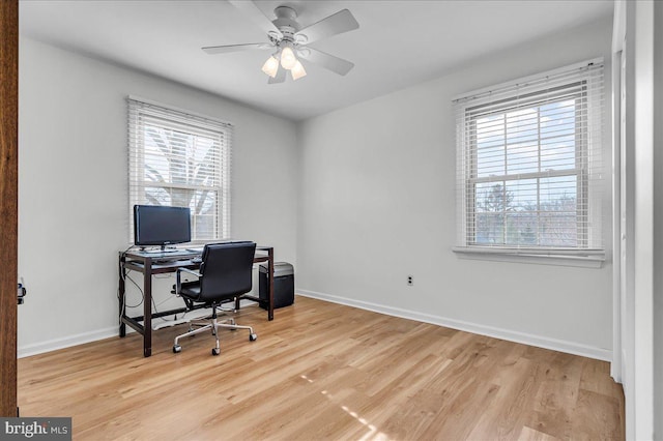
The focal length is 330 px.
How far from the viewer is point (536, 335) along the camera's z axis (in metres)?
2.89

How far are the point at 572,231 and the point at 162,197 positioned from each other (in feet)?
12.8

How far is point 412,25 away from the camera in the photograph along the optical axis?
2576 millimetres

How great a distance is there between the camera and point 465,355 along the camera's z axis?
2695 mm

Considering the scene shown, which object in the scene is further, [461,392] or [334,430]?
[461,392]

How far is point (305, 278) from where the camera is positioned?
496cm

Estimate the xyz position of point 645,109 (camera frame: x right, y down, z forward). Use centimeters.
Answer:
(61, -22, 64)

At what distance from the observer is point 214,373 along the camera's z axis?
2.40 metres

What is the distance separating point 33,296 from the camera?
274 cm

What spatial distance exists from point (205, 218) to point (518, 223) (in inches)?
131

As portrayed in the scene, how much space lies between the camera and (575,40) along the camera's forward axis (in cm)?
270

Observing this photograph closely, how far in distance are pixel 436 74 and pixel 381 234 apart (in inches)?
73.5

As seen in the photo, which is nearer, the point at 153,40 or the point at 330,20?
the point at 330,20

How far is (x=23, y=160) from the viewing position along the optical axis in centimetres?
269

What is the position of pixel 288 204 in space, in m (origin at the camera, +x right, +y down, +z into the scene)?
(-0.65, -0.24, 4.94)

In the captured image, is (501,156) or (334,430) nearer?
(334,430)

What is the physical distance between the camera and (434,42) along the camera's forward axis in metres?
2.83

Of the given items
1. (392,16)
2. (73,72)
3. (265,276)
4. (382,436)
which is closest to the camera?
(382,436)

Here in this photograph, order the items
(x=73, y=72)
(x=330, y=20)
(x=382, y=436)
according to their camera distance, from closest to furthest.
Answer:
(x=382, y=436)
(x=330, y=20)
(x=73, y=72)

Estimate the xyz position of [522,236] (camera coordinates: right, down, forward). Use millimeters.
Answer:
(1724, 145, 2969)

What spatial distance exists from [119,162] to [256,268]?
6.71 ft

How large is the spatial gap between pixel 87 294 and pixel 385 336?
2.81m

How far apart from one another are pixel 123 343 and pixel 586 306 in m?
3.99
